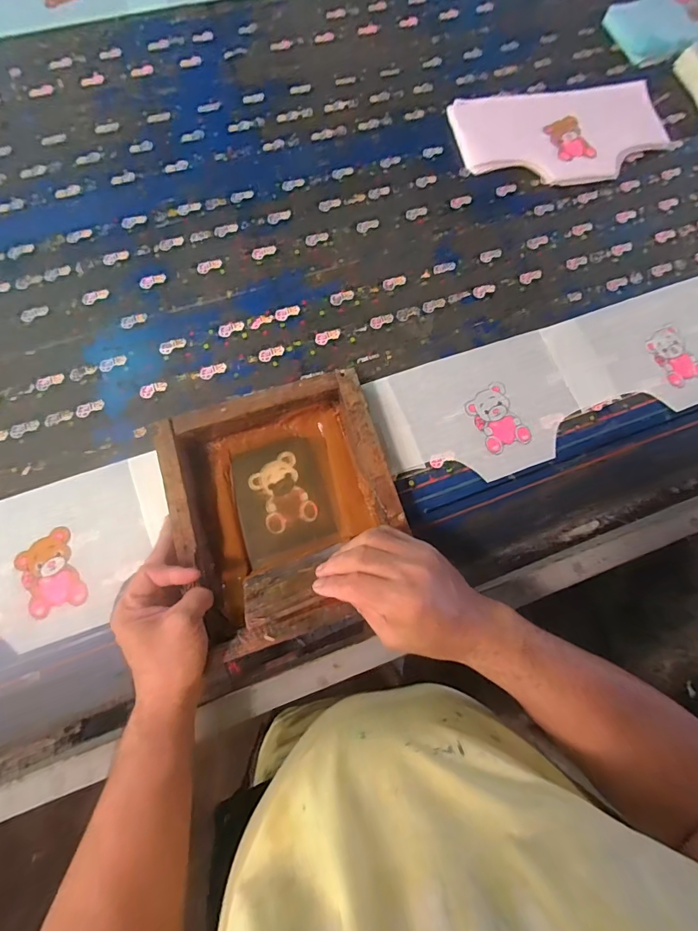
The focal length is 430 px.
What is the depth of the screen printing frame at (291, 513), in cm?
48.1
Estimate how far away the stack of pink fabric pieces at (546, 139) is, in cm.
67.1
